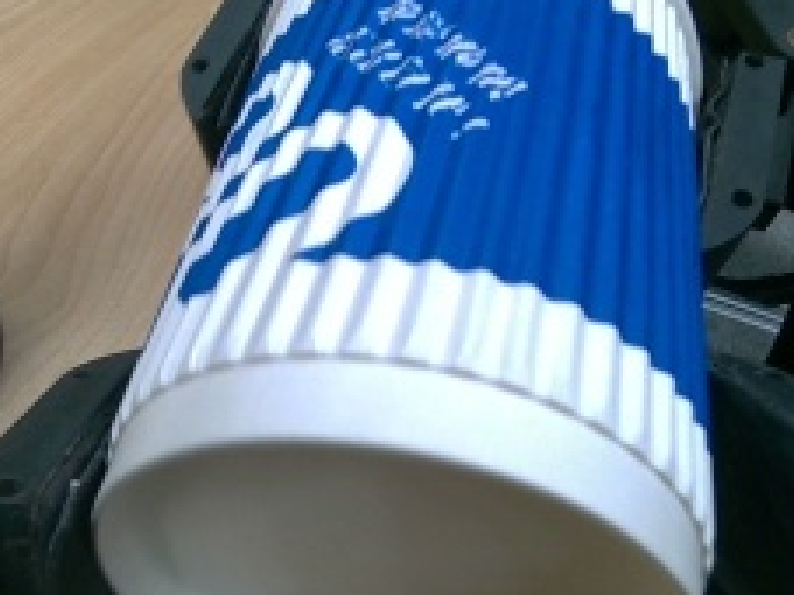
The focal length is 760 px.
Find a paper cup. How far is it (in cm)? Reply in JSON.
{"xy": [403, 512], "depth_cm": 5.9}
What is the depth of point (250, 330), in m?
0.060
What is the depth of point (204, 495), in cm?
6.3
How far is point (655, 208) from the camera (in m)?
0.072
